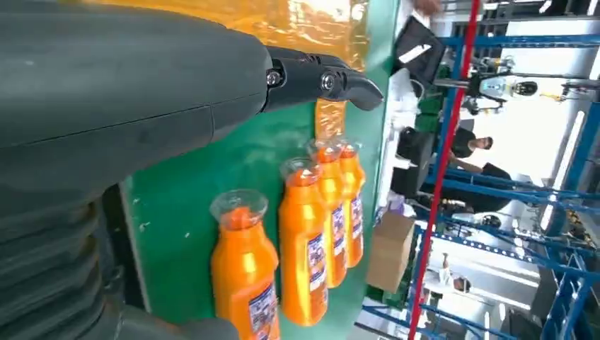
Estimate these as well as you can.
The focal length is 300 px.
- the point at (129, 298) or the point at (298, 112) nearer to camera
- The point at (129, 298).
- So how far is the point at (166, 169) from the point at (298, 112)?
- 25.4 cm.
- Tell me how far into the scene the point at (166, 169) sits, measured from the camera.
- 29.0 cm.
